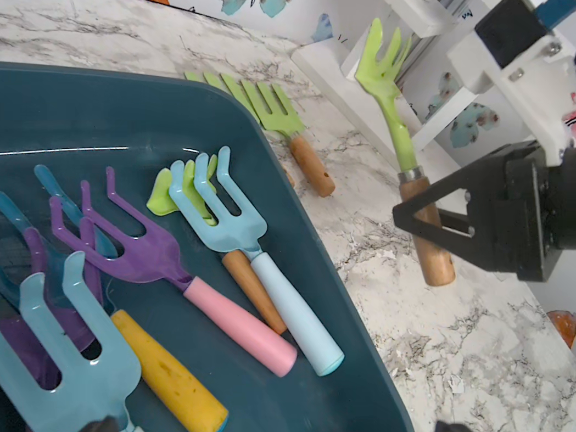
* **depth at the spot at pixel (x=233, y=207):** 0.352 m
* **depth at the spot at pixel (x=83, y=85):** 0.279 m
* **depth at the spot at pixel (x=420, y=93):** 0.823 m
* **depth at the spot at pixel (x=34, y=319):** 0.215 m
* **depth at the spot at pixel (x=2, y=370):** 0.191 m
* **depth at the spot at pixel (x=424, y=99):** 0.815 m
